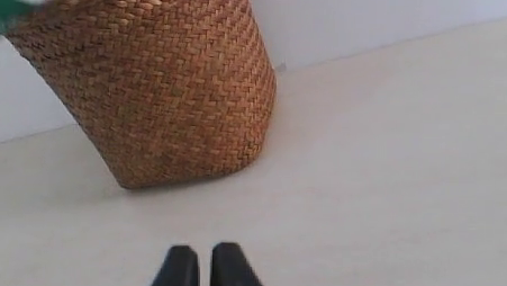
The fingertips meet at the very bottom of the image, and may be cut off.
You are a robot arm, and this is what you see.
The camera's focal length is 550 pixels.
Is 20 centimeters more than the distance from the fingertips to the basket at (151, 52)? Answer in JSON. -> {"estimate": false}
